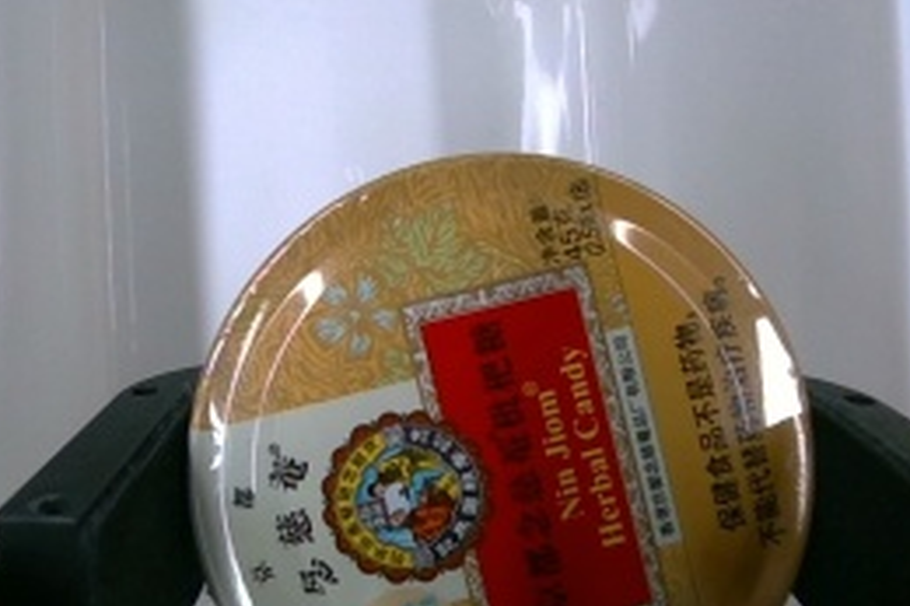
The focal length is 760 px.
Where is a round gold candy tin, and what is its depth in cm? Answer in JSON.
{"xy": [502, 439], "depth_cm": 6.8}
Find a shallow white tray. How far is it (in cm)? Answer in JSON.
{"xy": [40, 124], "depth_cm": 23.0}
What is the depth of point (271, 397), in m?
0.07
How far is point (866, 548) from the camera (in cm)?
7.8
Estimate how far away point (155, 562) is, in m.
0.08
